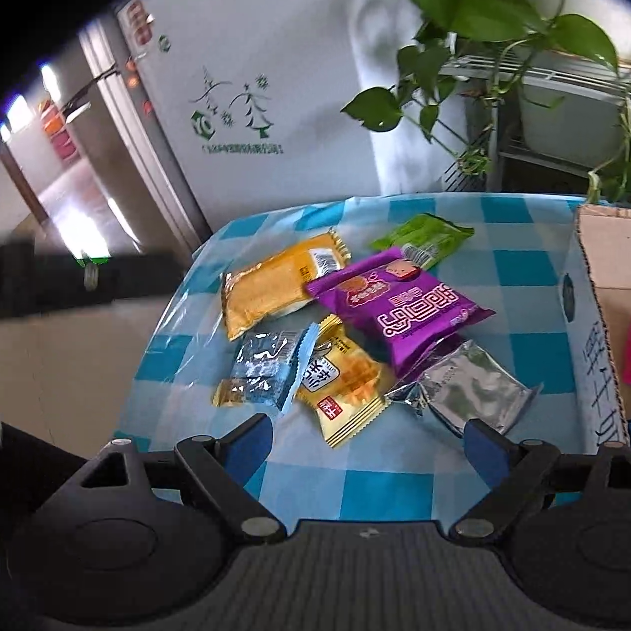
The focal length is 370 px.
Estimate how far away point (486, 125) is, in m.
0.549
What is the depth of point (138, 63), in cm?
48.2
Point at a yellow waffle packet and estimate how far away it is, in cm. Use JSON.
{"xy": [270, 287], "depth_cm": 30.1}
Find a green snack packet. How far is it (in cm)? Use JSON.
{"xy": [428, 239], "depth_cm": 35.3}
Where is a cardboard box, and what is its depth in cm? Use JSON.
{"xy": [614, 262], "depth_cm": 25.1}
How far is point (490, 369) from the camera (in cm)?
22.5
